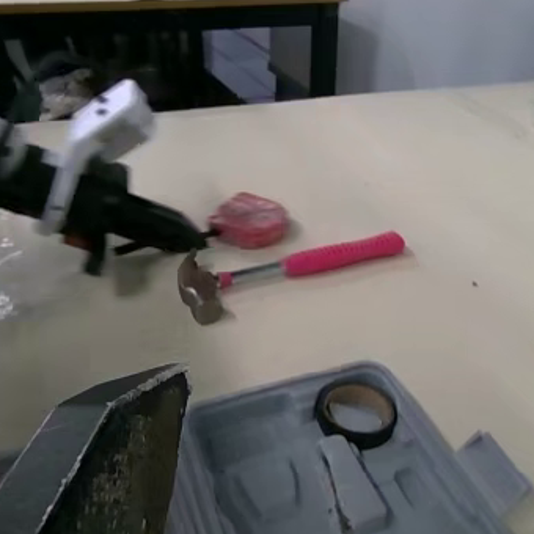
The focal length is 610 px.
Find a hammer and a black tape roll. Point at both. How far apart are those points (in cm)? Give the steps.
Hammer: pixel (200, 285), depth ≈ 41.8 cm
Black tape roll: pixel (346, 393), depth ≈ 33.5 cm
Offset across the image ≈ 12.0 cm
Depth offset = 41.8 − 33.5 = 8.3 cm
Distance = √(offset across the image² + depth offset²) = √(12.0² + 8.3²) = 14.6 cm
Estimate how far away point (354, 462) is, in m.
0.298
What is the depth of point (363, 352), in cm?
38.3
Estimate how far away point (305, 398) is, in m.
0.330
